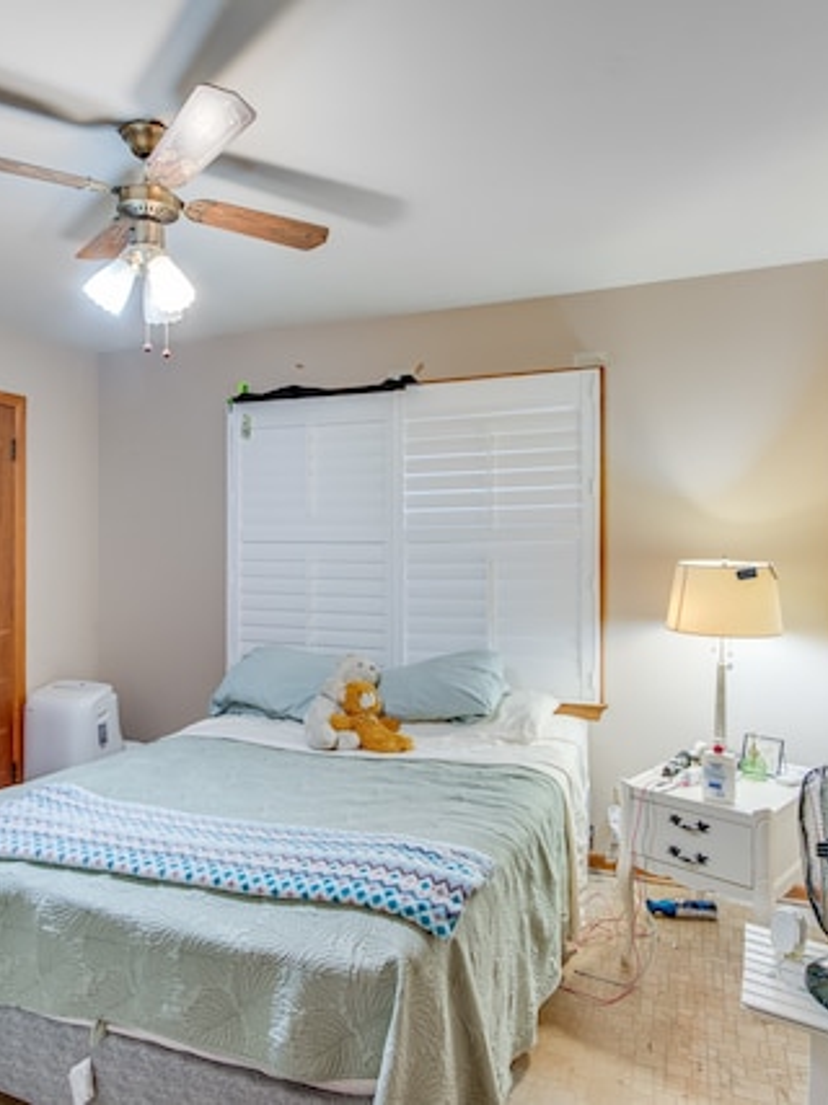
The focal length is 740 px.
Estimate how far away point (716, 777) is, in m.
2.197
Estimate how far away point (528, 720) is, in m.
2.830
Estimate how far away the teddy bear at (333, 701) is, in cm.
275.8
